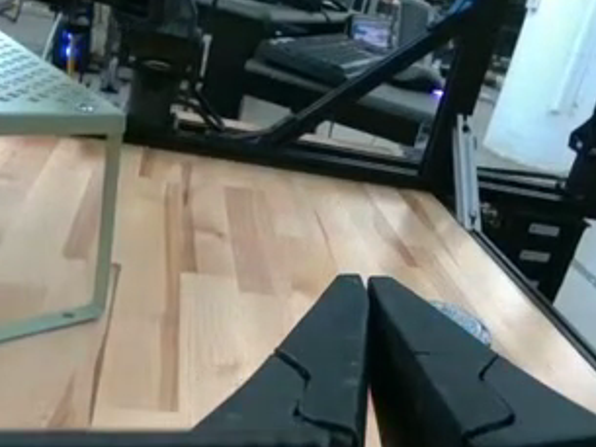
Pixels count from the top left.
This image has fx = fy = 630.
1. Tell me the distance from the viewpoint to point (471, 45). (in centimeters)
72 cm
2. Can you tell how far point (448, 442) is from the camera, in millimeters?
65 mm
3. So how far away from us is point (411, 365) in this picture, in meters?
0.08 m
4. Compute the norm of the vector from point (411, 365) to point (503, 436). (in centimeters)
2 cm
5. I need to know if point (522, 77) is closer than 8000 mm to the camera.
yes
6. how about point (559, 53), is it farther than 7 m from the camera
no
